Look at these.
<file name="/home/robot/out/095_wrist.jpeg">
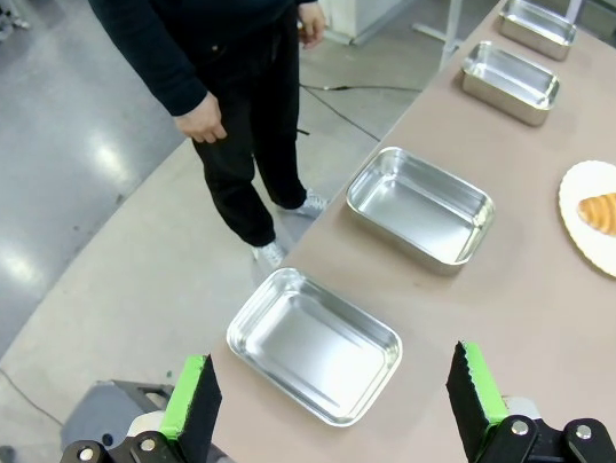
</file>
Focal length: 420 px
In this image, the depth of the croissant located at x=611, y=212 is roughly 0.53 m.
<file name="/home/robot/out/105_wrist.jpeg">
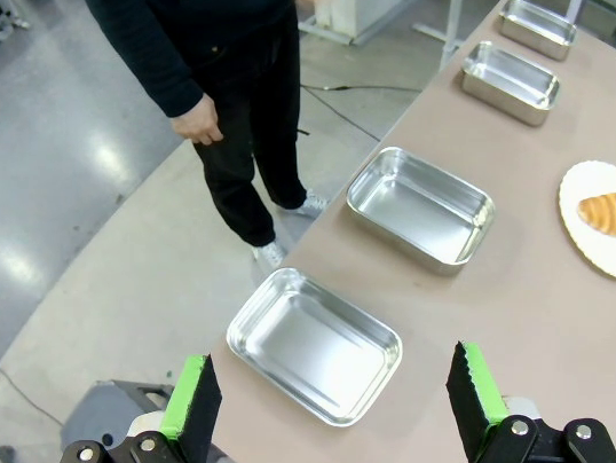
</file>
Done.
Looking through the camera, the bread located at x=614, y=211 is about 0.52 m away.
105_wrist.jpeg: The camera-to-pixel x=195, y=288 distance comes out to 1.55 m.
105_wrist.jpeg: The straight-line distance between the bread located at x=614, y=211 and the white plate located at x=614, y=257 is 0.07 m.
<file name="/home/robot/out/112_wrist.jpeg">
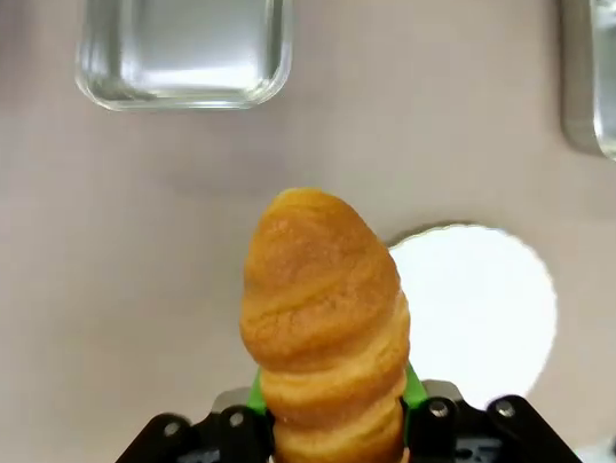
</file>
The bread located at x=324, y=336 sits 0.10 m from the camera.
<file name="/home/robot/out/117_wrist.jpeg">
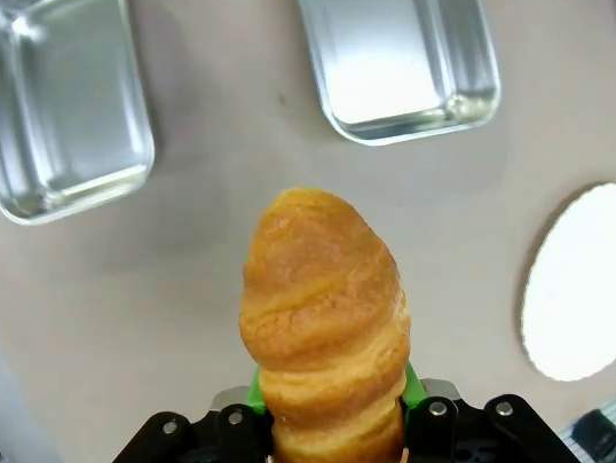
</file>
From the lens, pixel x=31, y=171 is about 0.27 m away.
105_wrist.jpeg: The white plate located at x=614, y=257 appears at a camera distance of 0.52 m.
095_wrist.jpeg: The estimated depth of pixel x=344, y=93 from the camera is 1.98 m.
